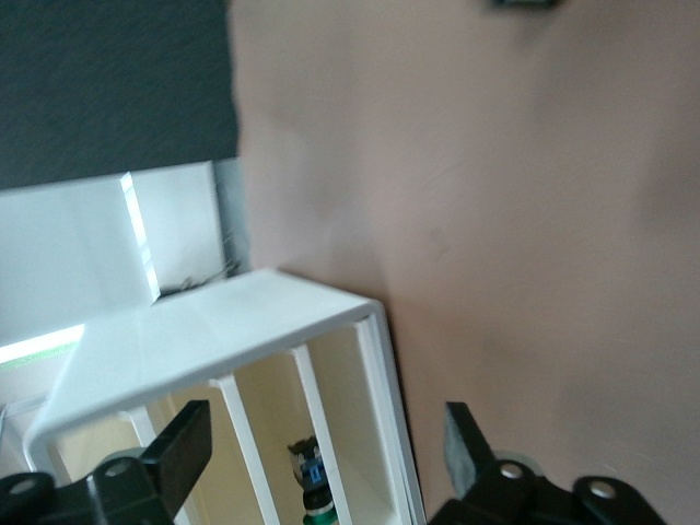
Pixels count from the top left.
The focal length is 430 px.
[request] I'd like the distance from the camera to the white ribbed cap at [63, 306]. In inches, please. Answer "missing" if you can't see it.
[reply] missing
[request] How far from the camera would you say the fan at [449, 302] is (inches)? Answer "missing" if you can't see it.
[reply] missing
